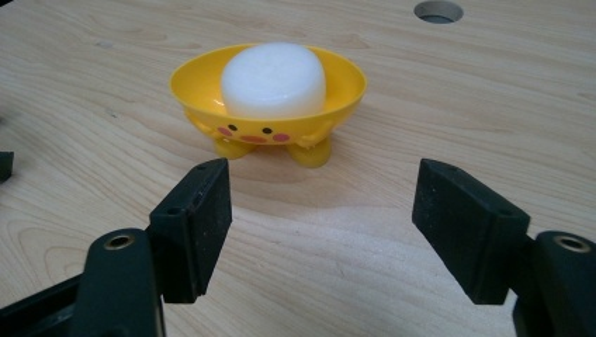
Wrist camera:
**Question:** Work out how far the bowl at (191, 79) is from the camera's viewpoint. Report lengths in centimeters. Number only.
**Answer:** 21.3

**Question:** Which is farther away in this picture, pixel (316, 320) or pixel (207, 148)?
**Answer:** pixel (207, 148)

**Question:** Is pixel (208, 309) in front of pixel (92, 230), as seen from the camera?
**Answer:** Yes.

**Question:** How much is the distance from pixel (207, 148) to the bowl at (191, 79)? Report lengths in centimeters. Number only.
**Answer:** 5.3

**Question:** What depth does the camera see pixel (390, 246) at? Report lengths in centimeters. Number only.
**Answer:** 18.0

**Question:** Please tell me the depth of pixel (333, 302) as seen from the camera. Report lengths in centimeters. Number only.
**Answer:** 16.4

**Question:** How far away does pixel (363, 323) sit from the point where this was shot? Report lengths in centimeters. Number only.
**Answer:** 15.7

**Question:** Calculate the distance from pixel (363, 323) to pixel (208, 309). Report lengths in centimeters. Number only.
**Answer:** 8.3

